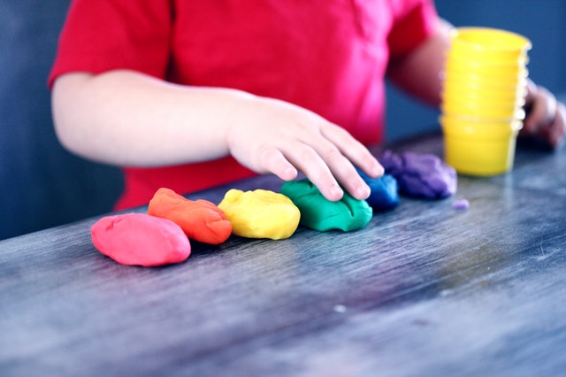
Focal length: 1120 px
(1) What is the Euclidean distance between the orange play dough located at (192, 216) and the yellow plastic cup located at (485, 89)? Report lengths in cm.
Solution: 26.4 cm
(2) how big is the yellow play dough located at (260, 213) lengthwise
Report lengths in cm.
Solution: 5.0 cm
